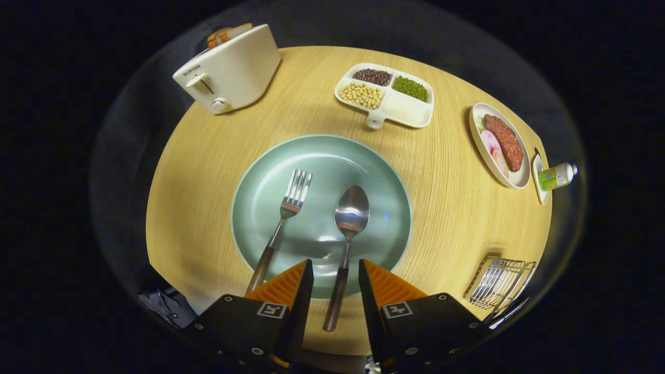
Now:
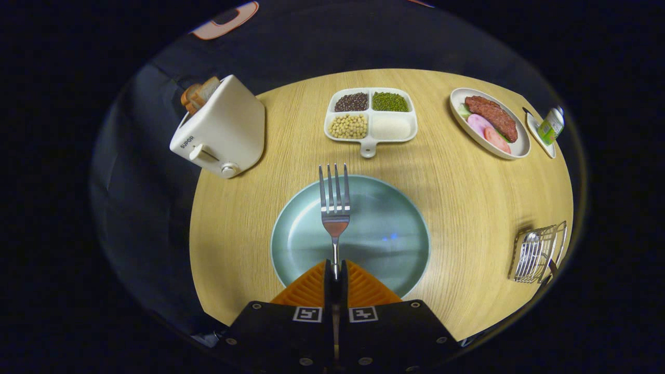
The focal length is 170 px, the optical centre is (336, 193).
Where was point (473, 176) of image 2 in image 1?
[466, 184]
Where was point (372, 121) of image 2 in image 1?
[388, 98]
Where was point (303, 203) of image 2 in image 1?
[285, 155]
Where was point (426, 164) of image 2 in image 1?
[426, 156]
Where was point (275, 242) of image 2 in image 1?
[241, 190]
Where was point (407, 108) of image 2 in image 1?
[427, 99]
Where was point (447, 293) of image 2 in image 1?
hidden
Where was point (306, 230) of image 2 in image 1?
[278, 187]
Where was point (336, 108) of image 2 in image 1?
[355, 76]
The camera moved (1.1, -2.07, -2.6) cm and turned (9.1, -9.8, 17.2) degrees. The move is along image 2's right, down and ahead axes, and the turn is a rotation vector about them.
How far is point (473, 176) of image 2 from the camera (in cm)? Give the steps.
Same point in image 1: (466, 184)
Lens distortion: too large to triangulate
Depth by eye ~ 20.3 cm
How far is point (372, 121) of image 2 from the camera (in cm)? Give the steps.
Same point in image 1: (388, 98)
Lens distortion: too large to triangulate
Depth by eye ~ 26.7 cm
